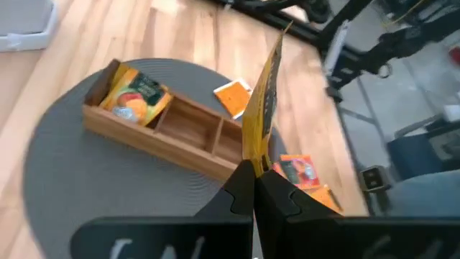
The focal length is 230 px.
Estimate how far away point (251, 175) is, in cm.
8.7
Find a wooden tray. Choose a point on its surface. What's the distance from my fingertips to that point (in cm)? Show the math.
Where the fingertips would meet: pixel (253, 172), depth ≈ 11.0 cm
Wooden tray: pixel (194, 137), depth ≈ 34.9 cm
Ahead = object depth - fingertip depth = 34.9 - 11.0 = 23.9 cm
Right of the fingertips ≈ -6.6 cm
Down from the fingertips ≈ -1.0 cm
Total distance = √(ahead² + right² + down²) = √(23.9² + (-6.6)² + (-1.0)²) = 24.8 cm
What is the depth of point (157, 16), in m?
0.45
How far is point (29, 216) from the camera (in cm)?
22.8
